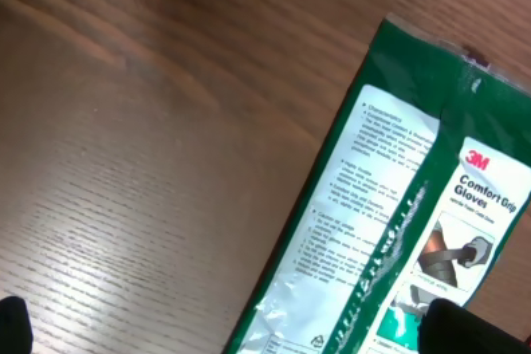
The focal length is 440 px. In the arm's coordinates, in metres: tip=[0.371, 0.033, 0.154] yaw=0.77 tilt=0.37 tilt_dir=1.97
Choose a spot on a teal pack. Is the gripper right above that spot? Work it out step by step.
Teal pack: at (435, 160)
Spot straight below the gripper: (181, 196)
Offset right in the image ≈ 0.148 m
Offset up in the image ≈ 0.022 m
Image right, in the arm's axes = (cos(yaw), sin(yaw)) = (cos(0.77), sin(0.77)) = (0.718, 0.696)
Image up, in the arm's axes = (-sin(yaw), cos(yaw)) = (-0.696, 0.718)
Move = offset right × image right + offset up × image up = 0.148 × (0.718, 0.696) + 0.022 × (-0.696, 0.718) = (0.091, 0.119) m
Goal = tip + move = (0.371, 0.033) + (0.091, 0.119) = (0.462, 0.152) m
Length of the move = √(0.091² + 0.119²) = 0.150 m
Lined up (within 0.02 m)? 0.150 ≥ 0.02, so no
